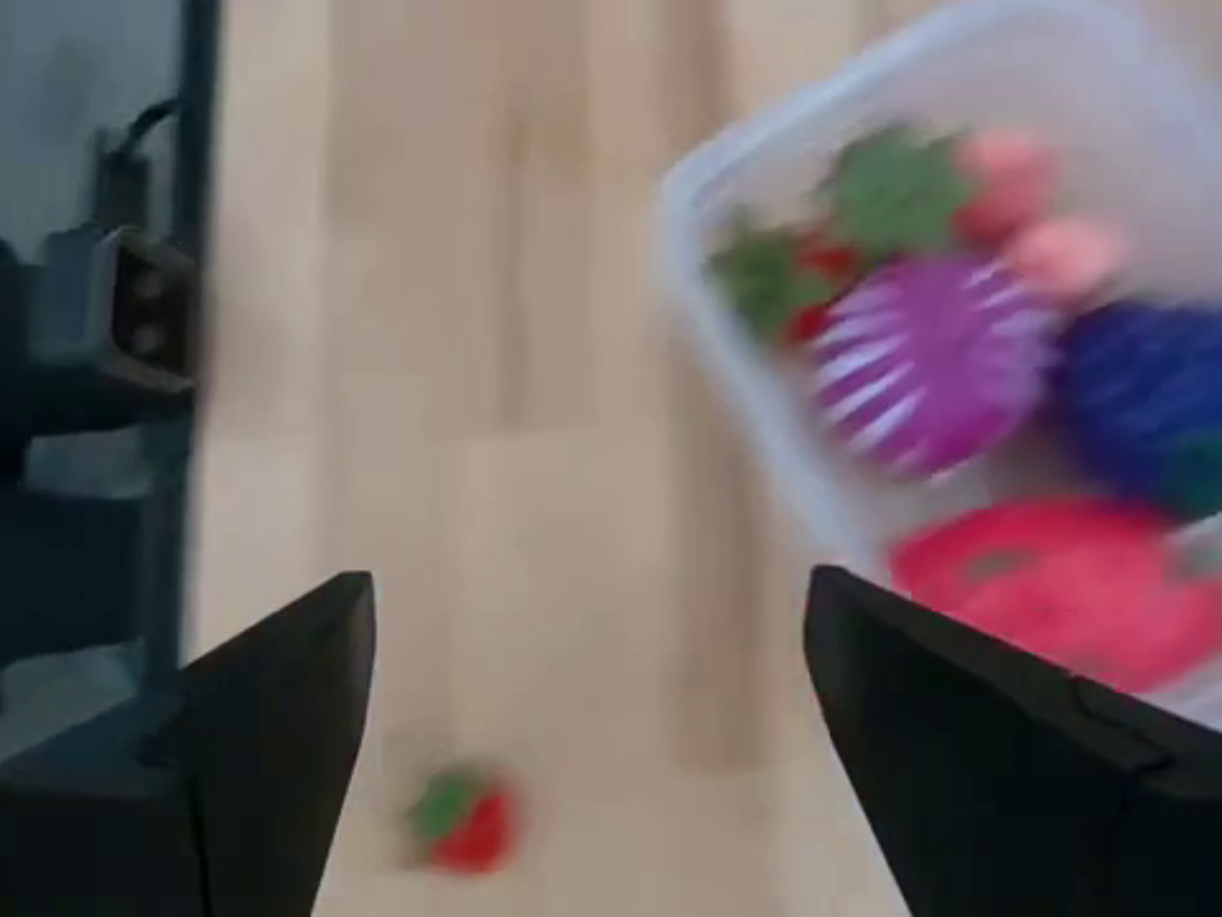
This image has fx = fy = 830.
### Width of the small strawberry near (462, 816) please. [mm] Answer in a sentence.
The small strawberry near (462, 816) has a width of 29 millimeters.

